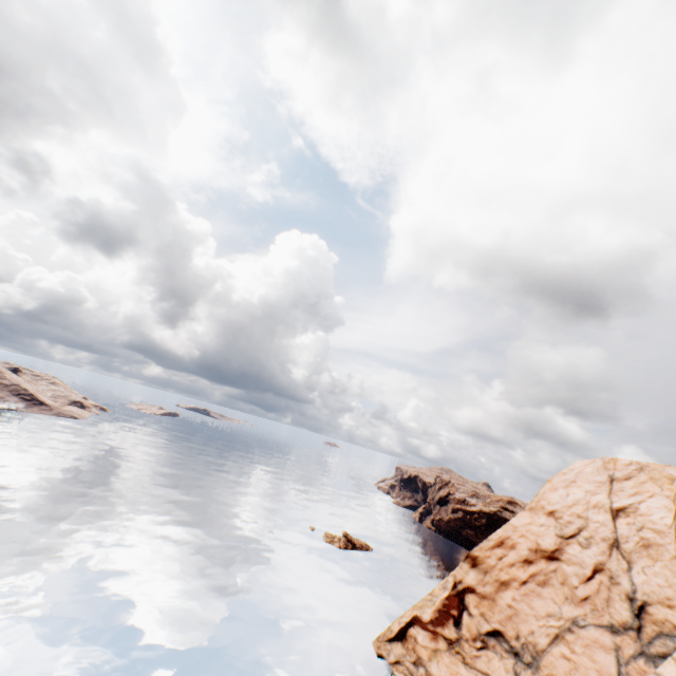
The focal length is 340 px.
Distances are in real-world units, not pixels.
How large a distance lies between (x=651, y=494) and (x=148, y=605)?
52920 mm

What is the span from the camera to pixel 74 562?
38281mm

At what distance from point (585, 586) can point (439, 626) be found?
16.1 meters

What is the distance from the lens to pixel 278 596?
4291 centimetres

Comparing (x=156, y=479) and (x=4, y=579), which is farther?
(x=156, y=479)

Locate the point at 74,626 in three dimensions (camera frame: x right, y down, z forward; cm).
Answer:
(-2293, 2513, 2941)

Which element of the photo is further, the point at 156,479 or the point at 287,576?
the point at 156,479

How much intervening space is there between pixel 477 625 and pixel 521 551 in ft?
31.6

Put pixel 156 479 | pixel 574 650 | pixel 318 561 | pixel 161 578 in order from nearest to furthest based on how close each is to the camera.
pixel 574 650
pixel 161 578
pixel 318 561
pixel 156 479

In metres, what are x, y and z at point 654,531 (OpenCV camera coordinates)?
(29.53, 18.09, 31.55)

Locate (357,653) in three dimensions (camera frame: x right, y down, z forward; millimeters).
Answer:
(2099, 33873, 36312)

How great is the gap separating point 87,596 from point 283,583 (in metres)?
23.1

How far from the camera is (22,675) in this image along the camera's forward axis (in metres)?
24.0

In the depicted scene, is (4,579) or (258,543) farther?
(258,543)

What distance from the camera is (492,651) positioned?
36.0 meters

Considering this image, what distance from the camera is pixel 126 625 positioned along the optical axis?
102ft

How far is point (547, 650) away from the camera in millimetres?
31734

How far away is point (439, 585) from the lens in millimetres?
43031

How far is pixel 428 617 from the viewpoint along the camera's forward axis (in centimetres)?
3881

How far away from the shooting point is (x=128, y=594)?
3550cm

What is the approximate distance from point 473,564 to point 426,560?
33.5 meters

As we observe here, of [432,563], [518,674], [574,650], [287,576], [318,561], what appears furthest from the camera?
[432,563]

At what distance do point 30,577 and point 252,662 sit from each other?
24.0 m
